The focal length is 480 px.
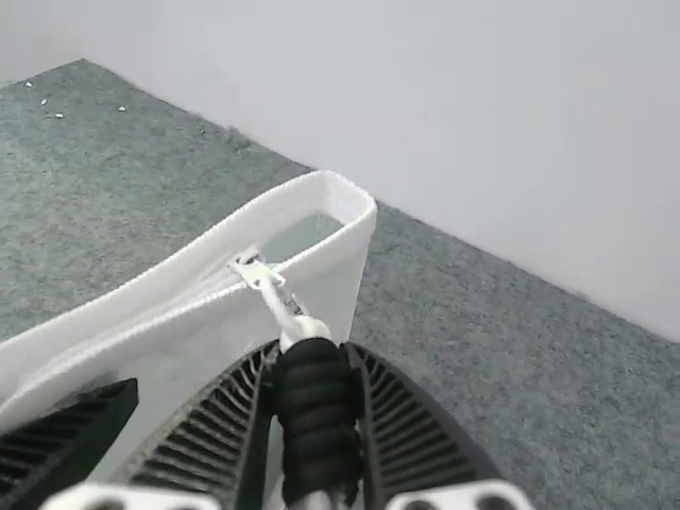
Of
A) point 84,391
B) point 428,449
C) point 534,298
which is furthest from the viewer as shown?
point 534,298

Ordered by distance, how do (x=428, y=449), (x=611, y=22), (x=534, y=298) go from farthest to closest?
(x=534, y=298)
(x=611, y=22)
(x=428, y=449)

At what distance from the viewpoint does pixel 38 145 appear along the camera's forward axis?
48.8 cm

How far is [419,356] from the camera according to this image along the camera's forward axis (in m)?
0.360

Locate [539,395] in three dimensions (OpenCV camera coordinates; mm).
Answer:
(138, 102, 350)

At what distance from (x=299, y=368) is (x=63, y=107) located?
0.555 metres

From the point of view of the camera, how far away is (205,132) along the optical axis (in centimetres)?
53.6

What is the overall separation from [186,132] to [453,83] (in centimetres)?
29.5

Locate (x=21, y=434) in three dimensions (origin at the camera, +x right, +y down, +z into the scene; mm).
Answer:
(-82, 45, 120)

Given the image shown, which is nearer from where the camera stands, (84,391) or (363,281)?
(84,391)

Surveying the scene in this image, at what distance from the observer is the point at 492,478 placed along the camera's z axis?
0.259 feet

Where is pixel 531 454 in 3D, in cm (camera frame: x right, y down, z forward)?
(12.0, 13.1, 31.8)

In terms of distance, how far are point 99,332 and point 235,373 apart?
0.052 metres

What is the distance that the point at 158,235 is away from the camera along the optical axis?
41.9 cm

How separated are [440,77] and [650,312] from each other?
0.902 ft

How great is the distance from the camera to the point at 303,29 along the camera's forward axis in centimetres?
44.6

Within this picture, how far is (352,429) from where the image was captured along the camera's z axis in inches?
4.11

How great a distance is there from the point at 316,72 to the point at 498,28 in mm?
177

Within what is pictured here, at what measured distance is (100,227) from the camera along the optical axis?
0.418 metres

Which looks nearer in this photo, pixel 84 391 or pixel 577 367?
pixel 84 391

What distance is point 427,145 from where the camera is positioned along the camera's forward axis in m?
0.453

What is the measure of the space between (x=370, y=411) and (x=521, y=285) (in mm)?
363

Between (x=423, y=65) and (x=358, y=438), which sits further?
(x=423, y=65)
